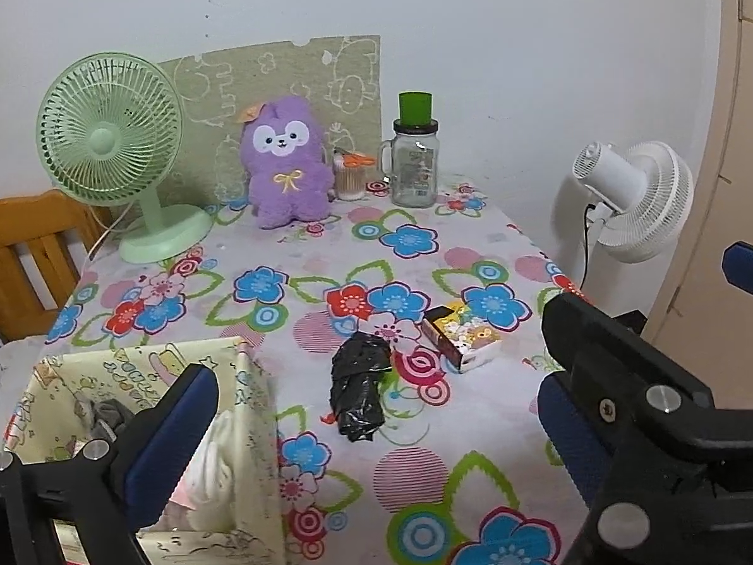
Edge to edge, the purple plush spans 12.5 centimetres.
Along the camera's viewing axis, the small packet at 467,341 is 35.5 centimetres out.
The green fan lies at roughly 37.8 centimetres from the camera.
Between the purple plush and the fabric bin, the one that comes first in depth is the fabric bin.
